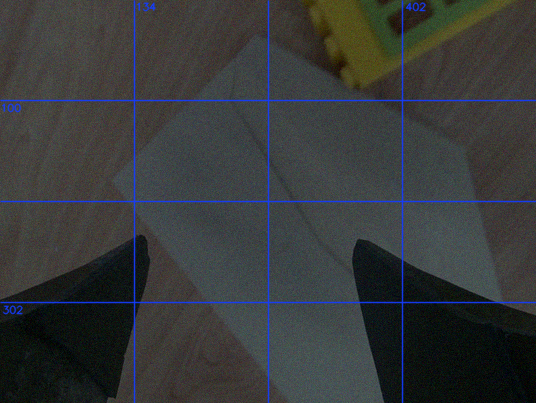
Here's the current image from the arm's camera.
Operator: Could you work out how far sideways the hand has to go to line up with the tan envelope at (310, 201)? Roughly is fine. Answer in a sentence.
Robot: The side-to-side move that centers the gripper on the tan envelope at (310, 201) is 3 cm right.
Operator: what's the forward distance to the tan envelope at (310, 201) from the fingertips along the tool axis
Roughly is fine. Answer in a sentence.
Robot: Only counting the approach direction, the tan envelope at (310, 201) is forward of the fingertip plane by 5 cm.
